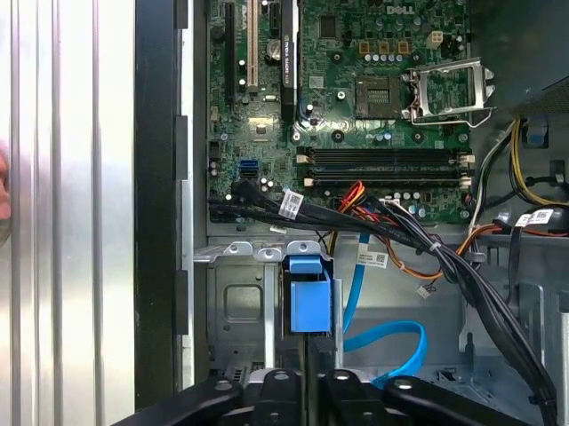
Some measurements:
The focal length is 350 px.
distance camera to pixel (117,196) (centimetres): 34.4
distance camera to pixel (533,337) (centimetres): 25.4
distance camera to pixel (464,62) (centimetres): 30.8
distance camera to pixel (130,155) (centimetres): 34.6
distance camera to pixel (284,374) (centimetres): 11.4
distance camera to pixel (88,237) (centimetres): 34.3
